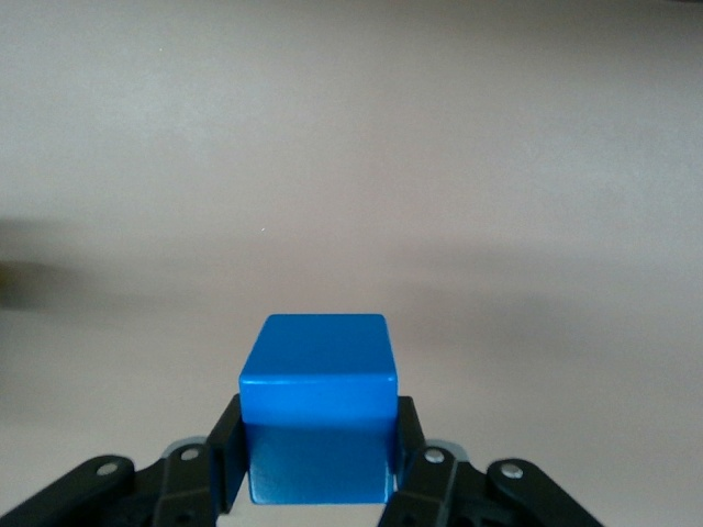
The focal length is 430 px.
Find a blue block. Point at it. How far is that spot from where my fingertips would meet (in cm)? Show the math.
Where the fingertips would meet: pixel (326, 419), depth ≈ 16.4 cm
Blue block: pixel (319, 379), depth ≈ 13.0 cm
Forward = object depth - fingertip depth = 13.0 - 16.4 = -3.4 cm
Right of the fingertips ≈ 0.0 cm
Down from the fingertips ≈ -2.5 cm
Distance = √(forward² + right² + down²) = √((-3.4)² + 0.0² + (-2.5)²) = 4.2 cm
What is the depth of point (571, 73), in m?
0.445
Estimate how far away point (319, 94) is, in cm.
44.9
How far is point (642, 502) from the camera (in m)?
0.560
